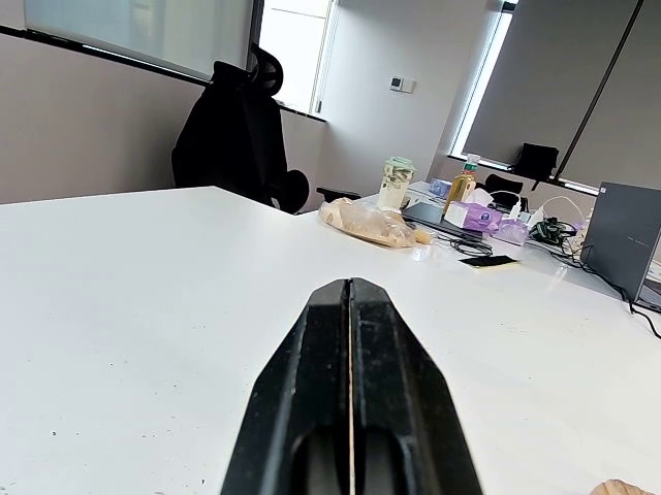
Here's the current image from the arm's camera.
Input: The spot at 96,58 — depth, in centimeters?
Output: ~97.2 cm.
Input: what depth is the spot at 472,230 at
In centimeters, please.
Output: ~87.9 cm.
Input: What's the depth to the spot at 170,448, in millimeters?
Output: ~174 mm.
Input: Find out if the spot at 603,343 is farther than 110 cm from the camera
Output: Nope.
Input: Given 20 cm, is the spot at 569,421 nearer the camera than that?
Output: Nope.
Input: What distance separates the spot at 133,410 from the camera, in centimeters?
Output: ~18.8 cm.
